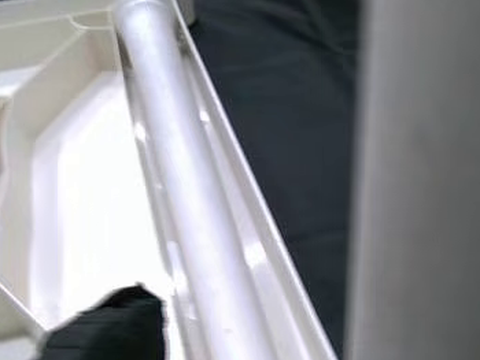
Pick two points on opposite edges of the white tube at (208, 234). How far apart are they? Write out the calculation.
Actual size ≈ 2.4 cm
Edge pixels: (180, 243), (233, 228)
Apparent size = sqrt((233 - 180)^2 + (243 - 228)^2) = 55 px
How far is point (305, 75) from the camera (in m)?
0.403
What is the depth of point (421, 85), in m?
0.046
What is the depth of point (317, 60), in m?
0.421
